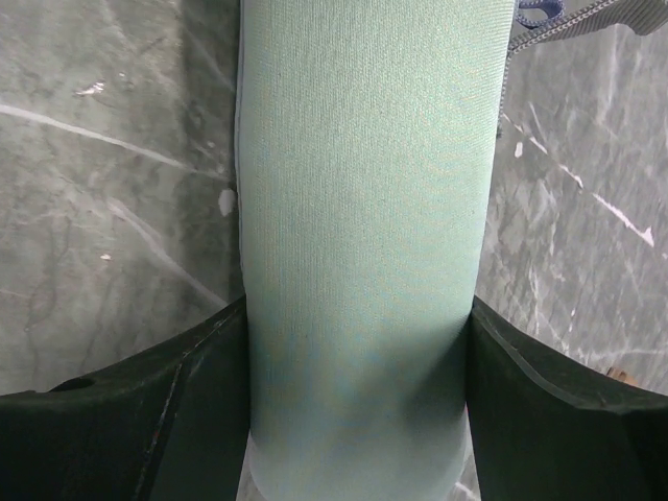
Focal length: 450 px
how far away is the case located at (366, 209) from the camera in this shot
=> 4.1 inches.
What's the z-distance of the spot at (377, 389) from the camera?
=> 4.5 inches.
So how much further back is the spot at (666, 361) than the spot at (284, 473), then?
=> 9.5 inches.
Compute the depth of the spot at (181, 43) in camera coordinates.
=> 5.2 inches.
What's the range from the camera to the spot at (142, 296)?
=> 5.7 inches.
